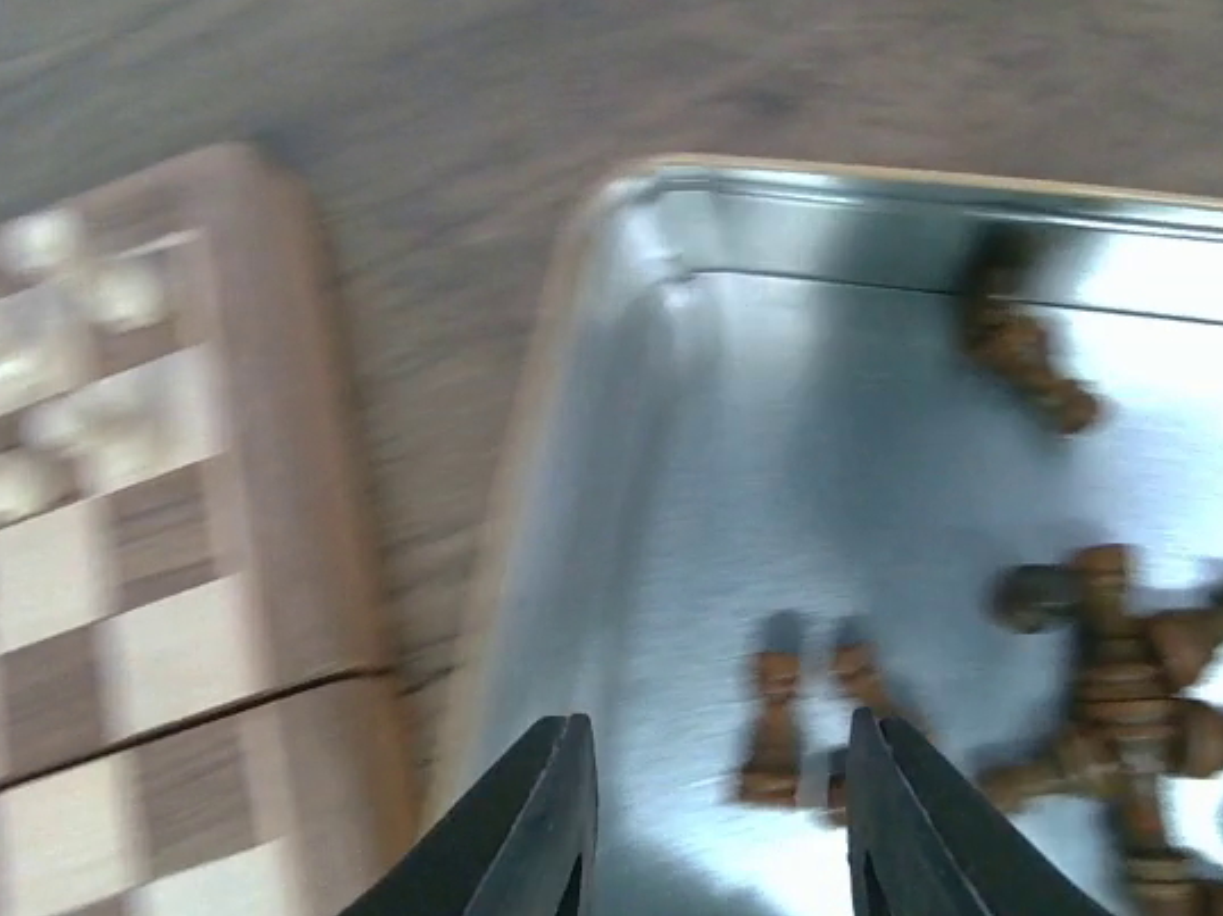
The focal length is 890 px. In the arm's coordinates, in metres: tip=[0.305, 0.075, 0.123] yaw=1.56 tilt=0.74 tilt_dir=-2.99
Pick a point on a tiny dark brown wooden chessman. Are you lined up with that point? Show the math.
Tiny dark brown wooden chessman: pixel (771, 764)
Going straight down, the gripper lands at: (788, 744)
Gap right in the image ≈ -0.003 m
Gap up in the image ≈ -0.004 m
Image right, in the arm's axes = (cos(yaw), sin(yaw)) = (cos(1.56), sin(1.56)) = (0.011, 1.000)
Image up, in the arm's axes = (-sin(yaw), cos(yaw)) = (-1.000, 0.011)
Move = gap right × image right + gap up × image up = -0.003 × (0.011, 1.000) + (-0.004) × (-1.000, 0.011) = (0.004, -0.003) m
New position = tip + move = (0.305, 0.075) + (0.004, -0.003) = (0.309, 0.072) m
Distance to move = √(0.004² + (-0.003)²) = 0.005 m
Lined up (within 0.02 m)? 0.005 < 0.02, so yes
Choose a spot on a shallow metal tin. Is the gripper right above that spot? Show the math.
Shallow metal tin: pixel (758, 430)
Going straight down, the gripper lands at: (788, 744)
Gap right in the image ≈ -0.006 m
Gap up in the image ≈ 0.071 m
Image right, in the arm's axes = (cos(yaw), sin(yaw)) = (cos(1.56), sin(1.56)) = (0.011, 1.000)
Image up, in the arm's axes = (-sin(yaw), cos(yaw)) = (-1.000, 0.011)
Move = gap right × image right + gap up × image up = -0.006 × (0.011, 1.000) + 0.071 × (-1.000, 0.011) = (-0.071, -0.005) m
New position = tip + move = (0.305, 0.075) + (-0.071, -0.005) = (0.234, 0.070) m
Distance to move = √((-0.071)² + (-0.005)²) = 0.071 m
Lined up (within 0.02 m)? 0.071 ≥ 0.02, so no
